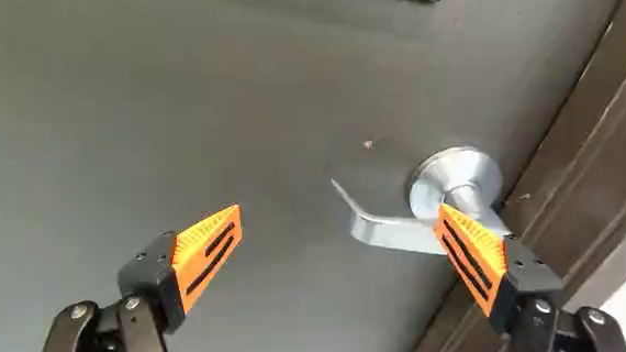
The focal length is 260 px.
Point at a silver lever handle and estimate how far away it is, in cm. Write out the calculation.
Position in the image: (461, 178)
Edge pixels: (415, 173), (436, 253)
Apparent span = sqrt((436 - 415)**2 + (253 - 173)**2) = 83 px
Real span ~ 6.9 cm
Distance = focal length * real span / apparent span = 260 * 6.9 / 83 = 21.6 cm
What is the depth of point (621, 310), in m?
0.212
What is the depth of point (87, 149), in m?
0.201
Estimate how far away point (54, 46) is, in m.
0.170
